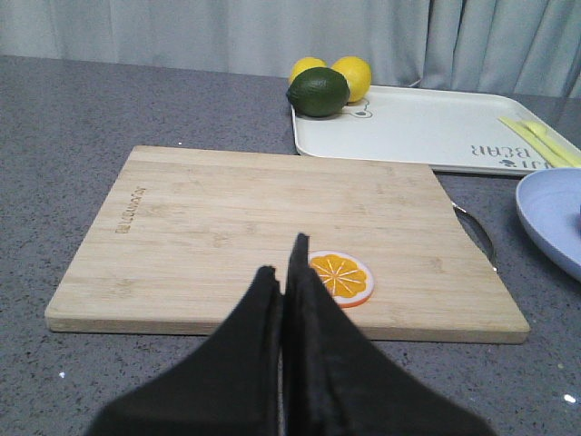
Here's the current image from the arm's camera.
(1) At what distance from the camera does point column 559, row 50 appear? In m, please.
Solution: 0.801
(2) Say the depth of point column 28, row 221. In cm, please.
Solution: 38.9
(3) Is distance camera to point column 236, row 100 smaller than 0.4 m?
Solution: nope
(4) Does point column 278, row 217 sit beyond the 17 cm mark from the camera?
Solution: yep
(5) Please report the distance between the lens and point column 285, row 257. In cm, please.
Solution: 35.5
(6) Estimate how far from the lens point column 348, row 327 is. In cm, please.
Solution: 8.4
